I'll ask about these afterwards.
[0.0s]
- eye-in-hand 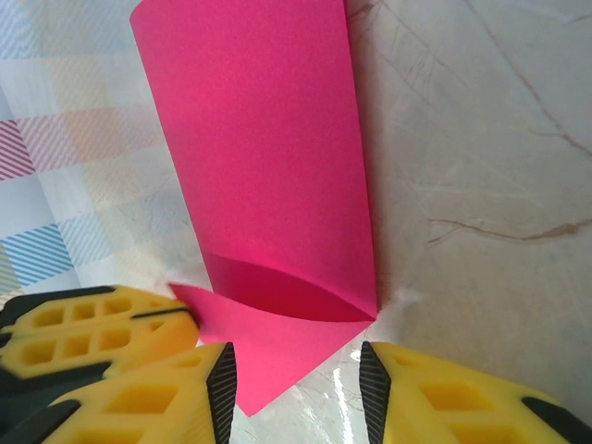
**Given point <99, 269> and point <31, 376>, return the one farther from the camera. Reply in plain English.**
Point <99, 269> is deeper.

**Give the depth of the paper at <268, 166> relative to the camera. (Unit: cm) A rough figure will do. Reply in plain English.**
11 cm.

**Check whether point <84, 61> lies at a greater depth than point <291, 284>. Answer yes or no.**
Yes

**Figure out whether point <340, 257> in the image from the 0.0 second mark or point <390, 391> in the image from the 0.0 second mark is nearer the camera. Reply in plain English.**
Point <390, 391> in the image from the 0.0 second mark, it seems.

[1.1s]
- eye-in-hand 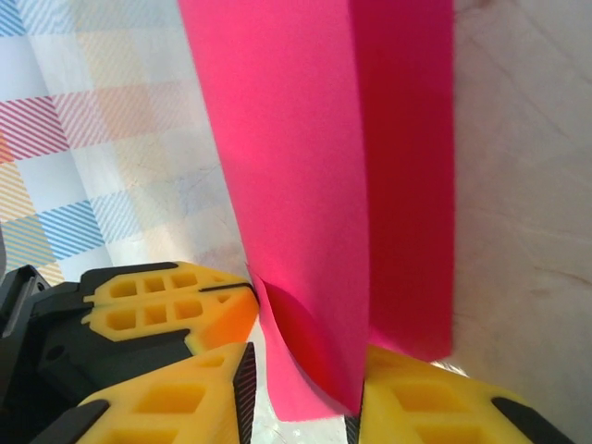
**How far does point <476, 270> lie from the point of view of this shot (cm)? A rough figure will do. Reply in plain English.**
It's roughly 7 cm from the lens.

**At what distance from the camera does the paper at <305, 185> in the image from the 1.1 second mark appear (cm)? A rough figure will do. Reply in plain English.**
Roughly 9 cm.

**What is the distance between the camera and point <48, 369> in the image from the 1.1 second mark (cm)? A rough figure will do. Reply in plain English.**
Maybe 12 cm.

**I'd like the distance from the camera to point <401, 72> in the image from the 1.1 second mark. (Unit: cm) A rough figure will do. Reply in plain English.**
Approximately 7 cm.

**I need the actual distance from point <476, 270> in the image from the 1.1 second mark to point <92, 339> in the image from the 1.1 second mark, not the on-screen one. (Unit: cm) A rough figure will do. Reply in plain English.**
They're about 12 cm apart.

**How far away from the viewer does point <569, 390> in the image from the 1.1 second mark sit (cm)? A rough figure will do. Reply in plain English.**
7 cm from the camera.

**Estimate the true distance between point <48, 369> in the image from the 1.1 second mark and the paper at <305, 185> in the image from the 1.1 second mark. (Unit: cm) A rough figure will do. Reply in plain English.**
Looks like 10 cm.

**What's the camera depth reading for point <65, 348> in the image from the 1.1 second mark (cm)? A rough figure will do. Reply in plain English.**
Point <65, 348> in the image from the 1.1 second mark sits about 12 cm away.

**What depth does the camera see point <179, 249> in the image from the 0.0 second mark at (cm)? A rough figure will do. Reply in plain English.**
Looks like 19 cm.

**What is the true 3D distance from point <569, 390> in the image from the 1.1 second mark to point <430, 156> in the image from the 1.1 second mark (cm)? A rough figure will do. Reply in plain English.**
Around 5 cm.

